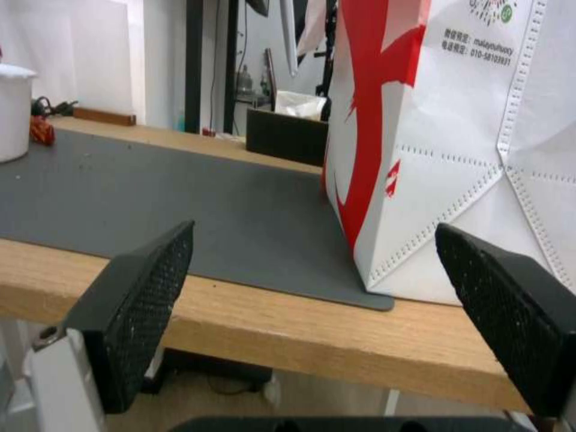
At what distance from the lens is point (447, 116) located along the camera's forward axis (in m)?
0.20

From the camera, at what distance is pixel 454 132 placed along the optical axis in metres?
0.21

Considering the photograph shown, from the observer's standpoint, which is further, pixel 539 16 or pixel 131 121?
pixel 131 121

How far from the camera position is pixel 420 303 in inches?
9.43

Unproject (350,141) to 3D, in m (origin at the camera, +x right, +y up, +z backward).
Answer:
(0.064, 0.060, -0.294)

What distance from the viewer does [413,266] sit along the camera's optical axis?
0.23 metres

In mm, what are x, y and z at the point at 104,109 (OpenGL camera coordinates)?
(-511, 231, -800)

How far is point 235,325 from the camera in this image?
0.19 metres

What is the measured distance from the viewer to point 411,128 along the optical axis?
20.5cm

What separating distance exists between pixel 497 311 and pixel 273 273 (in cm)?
18.3

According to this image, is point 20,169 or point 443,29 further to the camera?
point 20,169

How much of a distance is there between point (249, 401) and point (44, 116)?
956 mm

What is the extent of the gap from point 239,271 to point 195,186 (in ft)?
0.70

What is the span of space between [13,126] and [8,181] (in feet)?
0.28

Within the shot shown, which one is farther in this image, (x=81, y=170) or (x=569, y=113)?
(x=81, y=170)

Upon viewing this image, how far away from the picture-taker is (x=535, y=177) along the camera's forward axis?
0.21 m

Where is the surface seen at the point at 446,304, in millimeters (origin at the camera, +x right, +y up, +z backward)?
(134, -54, -242)

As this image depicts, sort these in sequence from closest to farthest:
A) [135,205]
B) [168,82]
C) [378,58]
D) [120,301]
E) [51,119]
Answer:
[120,301], [378,58], [135,205], [51,119], [168,82]

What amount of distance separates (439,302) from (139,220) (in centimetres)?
29.7

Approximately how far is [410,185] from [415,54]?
0.07 meters

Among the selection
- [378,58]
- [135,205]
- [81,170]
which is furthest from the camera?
[81,170]

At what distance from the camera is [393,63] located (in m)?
0.21

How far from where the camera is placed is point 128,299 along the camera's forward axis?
2.94 inches
